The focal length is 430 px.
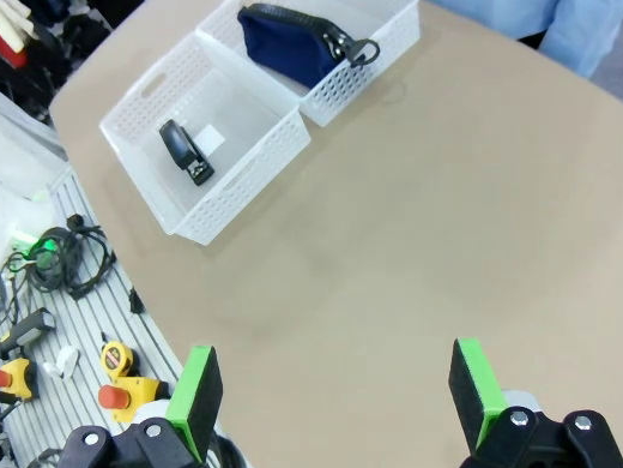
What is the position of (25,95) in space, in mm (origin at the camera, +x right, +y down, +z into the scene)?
(-1697, -807, 2097)

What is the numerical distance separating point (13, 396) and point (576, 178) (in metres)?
0.956

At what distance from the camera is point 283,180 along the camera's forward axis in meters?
0.542

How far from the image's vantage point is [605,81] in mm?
1332

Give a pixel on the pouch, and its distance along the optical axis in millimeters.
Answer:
[298,41], 529 millimeters

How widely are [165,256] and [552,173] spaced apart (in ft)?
1.609

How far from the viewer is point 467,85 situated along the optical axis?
495 millimetres

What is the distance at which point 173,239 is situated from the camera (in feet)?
1.884

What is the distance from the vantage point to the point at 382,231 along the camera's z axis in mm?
468

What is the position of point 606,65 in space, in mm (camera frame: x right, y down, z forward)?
(1163, -667, 1351)

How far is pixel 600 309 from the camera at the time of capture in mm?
353

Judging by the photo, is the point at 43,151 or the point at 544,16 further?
the point at 43,151

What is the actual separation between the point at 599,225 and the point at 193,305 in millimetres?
474

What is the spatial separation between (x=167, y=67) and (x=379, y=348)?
524mm

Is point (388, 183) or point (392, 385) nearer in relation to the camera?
point (392, 385)

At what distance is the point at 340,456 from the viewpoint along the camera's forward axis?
39.5 centimetres

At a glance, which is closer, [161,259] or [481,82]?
[481,82]

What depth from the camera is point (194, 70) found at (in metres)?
0.661
